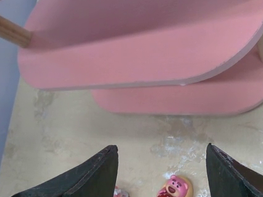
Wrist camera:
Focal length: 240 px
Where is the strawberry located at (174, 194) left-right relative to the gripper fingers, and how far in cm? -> The lateral move that lines the hand up with the strawberry located at (174, 194) is 2.1 cm to the right.
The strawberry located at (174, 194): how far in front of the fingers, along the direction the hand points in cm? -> The remaining forward travel before the fingers are even with the strawberry located at (174, 194) is 7.7 cm.
